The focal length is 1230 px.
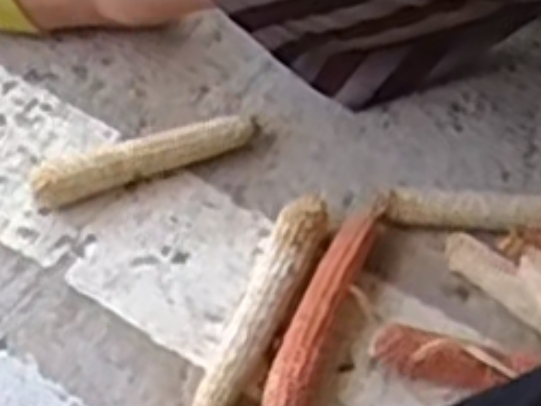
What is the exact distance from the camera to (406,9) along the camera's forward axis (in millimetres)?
944

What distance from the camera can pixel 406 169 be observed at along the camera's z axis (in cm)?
101.1

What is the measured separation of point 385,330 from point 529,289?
0.108 m

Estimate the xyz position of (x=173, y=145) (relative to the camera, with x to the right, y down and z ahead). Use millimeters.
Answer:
(-77, -46, 981)

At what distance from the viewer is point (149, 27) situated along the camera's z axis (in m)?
1.055

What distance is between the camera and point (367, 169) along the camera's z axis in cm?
100.5

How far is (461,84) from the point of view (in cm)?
107.5

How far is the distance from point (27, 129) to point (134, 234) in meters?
0.140

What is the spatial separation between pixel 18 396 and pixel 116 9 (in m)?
0.341

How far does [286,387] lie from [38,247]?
227 millimetres

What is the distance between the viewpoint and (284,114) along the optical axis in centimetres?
104.6

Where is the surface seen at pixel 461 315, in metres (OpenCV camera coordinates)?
(0.142, 0.083, 0.939)

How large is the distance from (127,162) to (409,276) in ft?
0.774

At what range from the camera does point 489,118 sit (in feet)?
3.457

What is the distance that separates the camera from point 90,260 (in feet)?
3.079

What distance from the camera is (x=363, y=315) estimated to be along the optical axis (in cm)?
92.3

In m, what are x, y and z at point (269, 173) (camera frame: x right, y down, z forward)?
(-0.001, -0.024, 0.998)

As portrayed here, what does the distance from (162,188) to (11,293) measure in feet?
0.483
